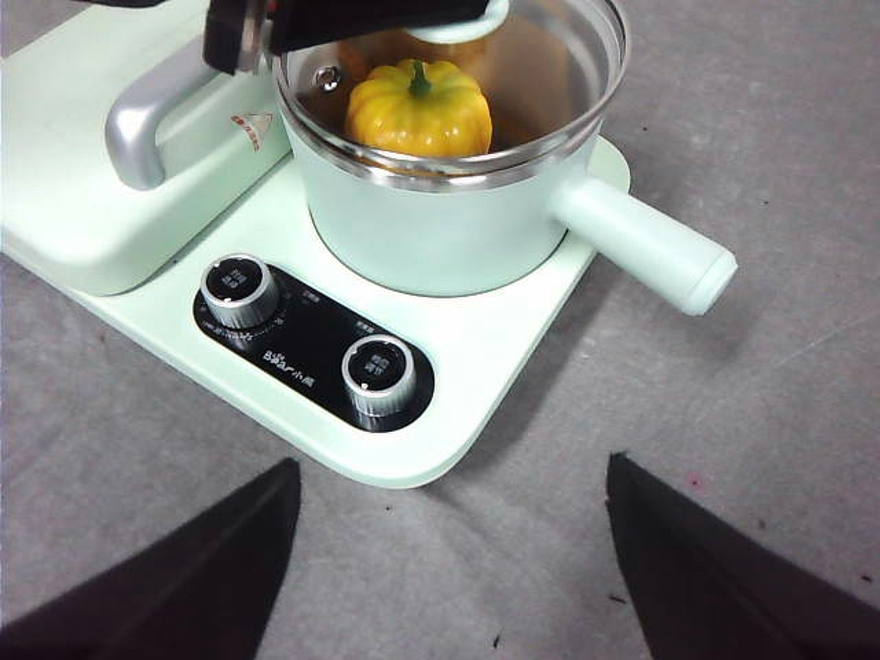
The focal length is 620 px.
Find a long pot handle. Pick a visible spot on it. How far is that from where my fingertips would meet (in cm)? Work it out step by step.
Where the fingertips would meet: at (455, 476), depth ~ 12.3 cm
Long pot handle: at (674, 260), depth ~ 25.9 cm
Ahead = object depth - fingertip depth = 25.9 - 12.3 = 13.6 cm
Right of the fingertips ~ 9.2 cm
Down from the fingertips ~ -5.8 cm
Straight-line distance = sqrt(ahead**2 + right**2 + down**2) = sqrt(13.6**2 + 9.2**2 + (-5.8)**2) = 17.4 cm
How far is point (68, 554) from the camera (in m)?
0.305
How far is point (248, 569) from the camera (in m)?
0.098
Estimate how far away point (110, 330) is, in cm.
37.2
